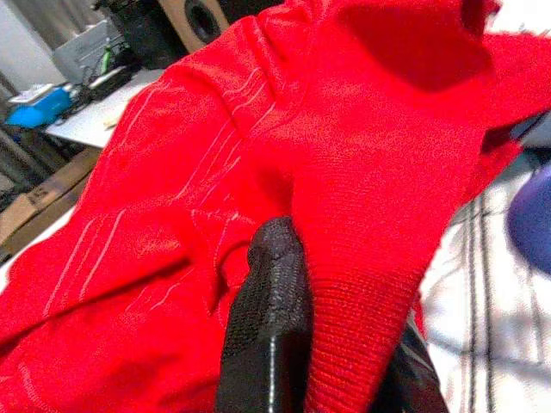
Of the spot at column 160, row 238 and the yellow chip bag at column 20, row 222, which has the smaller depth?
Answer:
can't see any yellow chip bag
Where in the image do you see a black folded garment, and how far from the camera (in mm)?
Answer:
not visible
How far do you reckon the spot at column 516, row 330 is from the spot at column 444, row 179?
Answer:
about 108mm
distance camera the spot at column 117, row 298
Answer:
about 120mm
